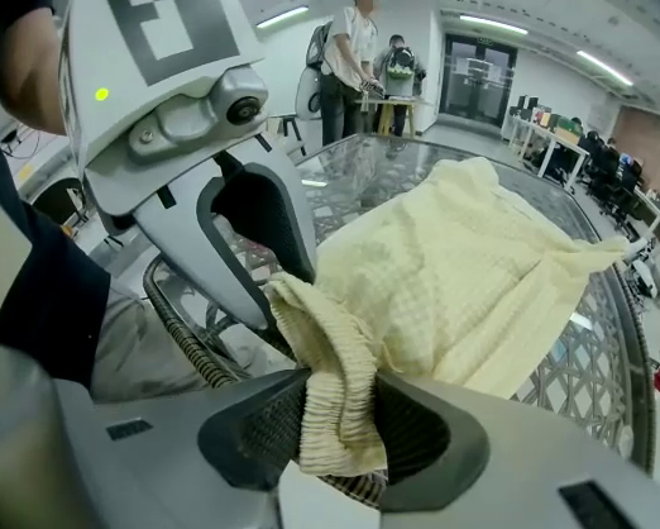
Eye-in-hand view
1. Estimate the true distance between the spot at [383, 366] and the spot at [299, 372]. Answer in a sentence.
A straight line from the spot at [383, 366] to the spot at [299, 372] would be 1.9 inches long.
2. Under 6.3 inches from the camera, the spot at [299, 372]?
yep
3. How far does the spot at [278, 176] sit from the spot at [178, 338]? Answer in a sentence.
The actual distance between the spot at [178, 338] and the spot at [278, 176] is close to 6.0 inches.
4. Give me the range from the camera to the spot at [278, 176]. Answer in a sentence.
From the look of it, the spot at [278, 176] is 4.9 inches from the camera.
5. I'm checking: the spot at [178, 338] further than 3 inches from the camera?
yep
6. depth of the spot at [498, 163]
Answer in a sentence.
The camera is separated from the spot at [498, 163] by 13.6 inches.
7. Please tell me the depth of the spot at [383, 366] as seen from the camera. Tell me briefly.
The depth of the spot at [383, 366] is 3.9 inches.
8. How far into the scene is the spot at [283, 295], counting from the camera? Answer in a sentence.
Measured from the camera, the spot at [283, 295] is 4.6 inches away.
